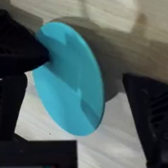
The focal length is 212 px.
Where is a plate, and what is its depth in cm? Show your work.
Position in the image: (72, 84)
Edges: (45, 23), (89, 133)
Apparent span = √((89 - 45)² + (133 - 23)²) = 118 px
Physical span ≈ 11.1 cm
Distance from the camera = focal length × physical span / apparent span = 212 × 11.1 / 118 = 19.9 cm
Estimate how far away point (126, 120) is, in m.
0.239
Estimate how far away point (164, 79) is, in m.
0.189
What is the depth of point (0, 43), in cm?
19.9
